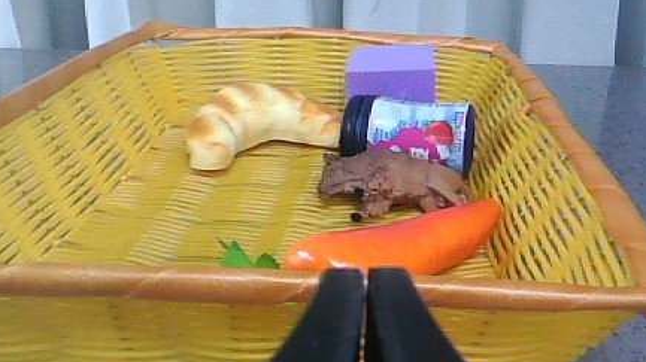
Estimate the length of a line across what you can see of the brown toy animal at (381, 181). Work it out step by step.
True size: about 7.7 cm
Edges: (320, 189), (456, 172)
Size in pixels = sqrt((456 - 320)^2 + (189 - 172)^2) = 137 px
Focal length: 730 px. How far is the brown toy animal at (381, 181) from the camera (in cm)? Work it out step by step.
Depth = focal length * true size / size in pixels = 730 * 7.7 / 137 = 41.0 cm
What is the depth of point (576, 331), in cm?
22.8
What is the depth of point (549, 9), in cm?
70.8
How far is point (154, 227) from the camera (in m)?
0.39
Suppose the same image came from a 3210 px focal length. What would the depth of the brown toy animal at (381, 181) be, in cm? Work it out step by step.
Depth = focal length * true size / size in pixels = 3210 * 7.7 / 137 = 180.4 cm
